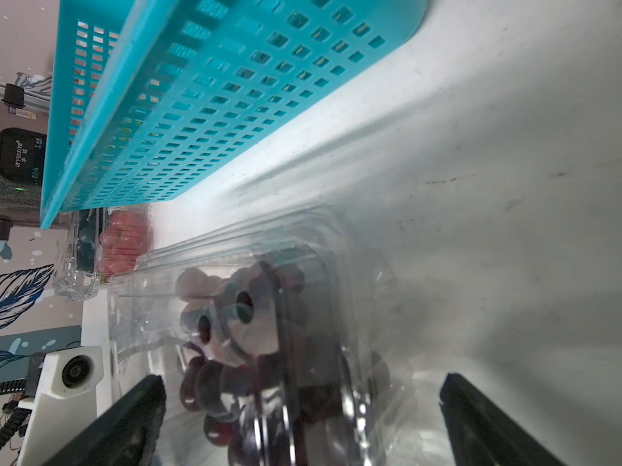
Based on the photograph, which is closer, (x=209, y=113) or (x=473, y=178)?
(x=473, y=178)

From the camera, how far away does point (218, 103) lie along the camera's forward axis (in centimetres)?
13.4

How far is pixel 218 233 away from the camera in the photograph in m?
0.23

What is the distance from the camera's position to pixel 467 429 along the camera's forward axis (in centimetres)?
8.3

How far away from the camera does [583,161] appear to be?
0.300 feet

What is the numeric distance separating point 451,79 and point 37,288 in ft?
2.73

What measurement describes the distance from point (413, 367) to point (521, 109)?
0.10 m

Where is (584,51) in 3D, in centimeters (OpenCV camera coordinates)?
(8.8, -5.5, 9.2)

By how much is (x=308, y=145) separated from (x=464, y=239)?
0.328 ft

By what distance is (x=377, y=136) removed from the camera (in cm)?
14.0

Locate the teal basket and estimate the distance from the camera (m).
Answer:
[208, 90], 0.122 m

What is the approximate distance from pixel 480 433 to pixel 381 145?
0.11 m

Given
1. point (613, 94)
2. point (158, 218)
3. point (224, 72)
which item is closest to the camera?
point (613, 94)

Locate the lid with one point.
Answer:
[295, 249]

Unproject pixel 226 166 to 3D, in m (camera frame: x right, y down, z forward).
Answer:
(-0.072, -0.052, 0.235)

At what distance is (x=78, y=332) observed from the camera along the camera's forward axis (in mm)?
641

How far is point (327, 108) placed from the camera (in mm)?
163

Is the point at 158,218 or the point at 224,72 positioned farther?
the point at 158,218

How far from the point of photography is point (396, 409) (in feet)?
0.42
